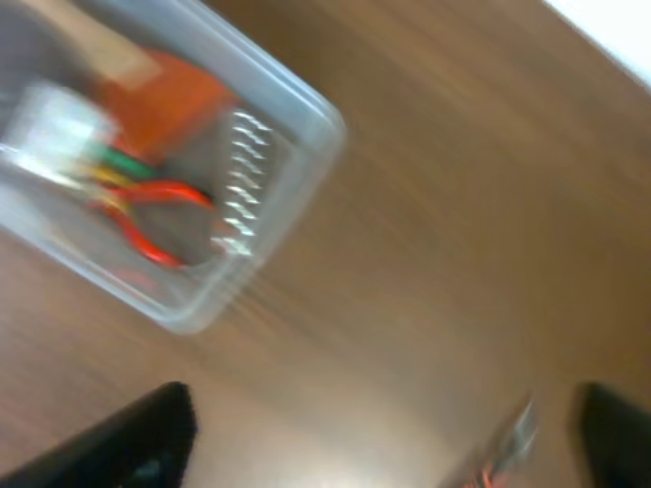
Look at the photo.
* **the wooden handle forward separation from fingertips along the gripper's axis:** 31.4 cm
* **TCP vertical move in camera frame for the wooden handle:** Up
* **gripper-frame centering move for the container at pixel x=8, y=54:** 30.8 cm to the left / 6.3 cm up
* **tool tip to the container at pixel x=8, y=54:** 44.7 cm
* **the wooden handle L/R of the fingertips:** Left
